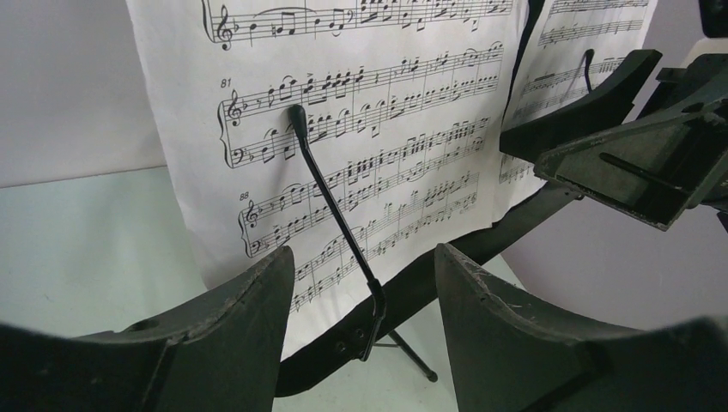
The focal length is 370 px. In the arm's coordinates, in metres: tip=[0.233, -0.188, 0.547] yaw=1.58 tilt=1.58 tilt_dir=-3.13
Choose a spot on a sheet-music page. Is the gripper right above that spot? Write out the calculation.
Sheet-music page: pixel (392, 68)
Where the gripper would land: (325, 312)
Offset right in the picture: about 0.000 m
Offset up in the picture: about 0.070 m
Picture right, in the arm's axes = (cos(yaw), sin(yaw)) = (cos(1.58), sin(1.58)) = (-0.009, 1.000)
Picture up, in the arm's axes = (-sin(yaw), cos(yaw)) = (-1.000, -0.009)
Move = offset right * picture right + offset up * picture up = 0.000 * (-0.009, 1.000) + 0.070 * (-1.000, -0.009) = (-0.070, -0.001) m
Goal = tip + move = (0.233, -0.188) + (-0.070, -0.001) = (0.163, -0.189) m
Length of the move = sqrt((-0.070)^2 + (-0.001)^2) = 0.070 m
Lined up (within 0.02 m)? 0.070 >= 0.02, so no
